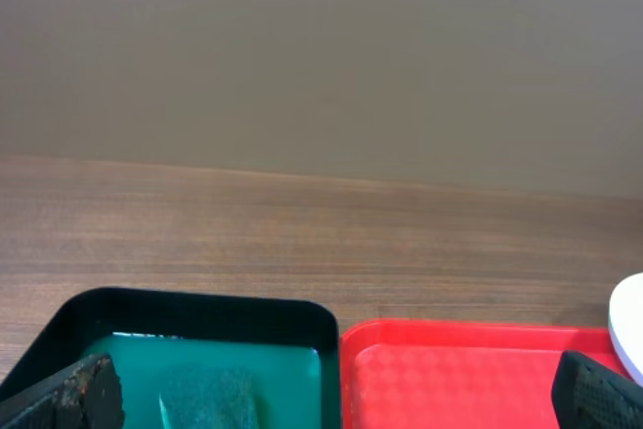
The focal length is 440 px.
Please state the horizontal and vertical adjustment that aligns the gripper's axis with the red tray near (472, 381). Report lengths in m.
right: 0.099 m, down: 0.174 m
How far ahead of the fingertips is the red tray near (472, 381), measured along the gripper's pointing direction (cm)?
16.5 cm
